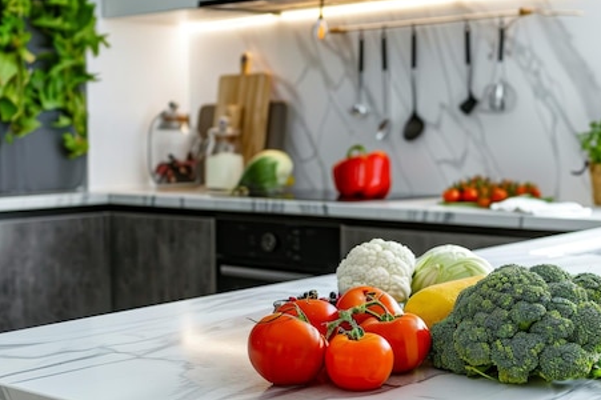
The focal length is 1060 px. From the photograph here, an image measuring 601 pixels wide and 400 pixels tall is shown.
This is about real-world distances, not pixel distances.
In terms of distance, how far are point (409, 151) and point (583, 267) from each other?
6.68 feet

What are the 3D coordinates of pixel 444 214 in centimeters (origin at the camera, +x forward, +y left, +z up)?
(327, -44, -4)

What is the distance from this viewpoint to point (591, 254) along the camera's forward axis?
2.62 m

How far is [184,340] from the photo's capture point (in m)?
1.47

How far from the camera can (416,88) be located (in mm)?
4075

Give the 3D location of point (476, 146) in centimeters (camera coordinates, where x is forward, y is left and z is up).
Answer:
(394, -65, 20)

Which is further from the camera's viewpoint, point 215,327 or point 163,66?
point 163,66

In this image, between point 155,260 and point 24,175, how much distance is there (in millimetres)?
689

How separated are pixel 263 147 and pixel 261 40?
471 mm

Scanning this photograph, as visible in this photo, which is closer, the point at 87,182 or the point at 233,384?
the point at 233,384

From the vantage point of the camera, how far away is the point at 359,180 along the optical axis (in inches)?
148

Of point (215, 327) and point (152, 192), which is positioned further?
point (152, 192)

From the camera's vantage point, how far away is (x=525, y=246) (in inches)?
96.3

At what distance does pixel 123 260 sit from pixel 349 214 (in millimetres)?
1093

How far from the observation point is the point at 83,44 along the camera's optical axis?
14.3ft

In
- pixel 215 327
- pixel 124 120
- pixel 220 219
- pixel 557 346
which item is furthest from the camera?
pixel 124 120

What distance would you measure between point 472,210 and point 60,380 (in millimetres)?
2217

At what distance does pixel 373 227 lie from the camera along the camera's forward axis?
3.44 m

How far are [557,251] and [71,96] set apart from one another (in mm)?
2522

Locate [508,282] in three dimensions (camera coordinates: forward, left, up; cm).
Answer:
(126, -25, -10)

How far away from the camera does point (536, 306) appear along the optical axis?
1213 mm

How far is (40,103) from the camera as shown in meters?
4.25

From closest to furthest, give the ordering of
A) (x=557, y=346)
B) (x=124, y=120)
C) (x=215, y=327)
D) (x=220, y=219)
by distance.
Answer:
(x=557, y=346) < (x=215, y=327) < (x=220, y=219) < (x=124, y=120)
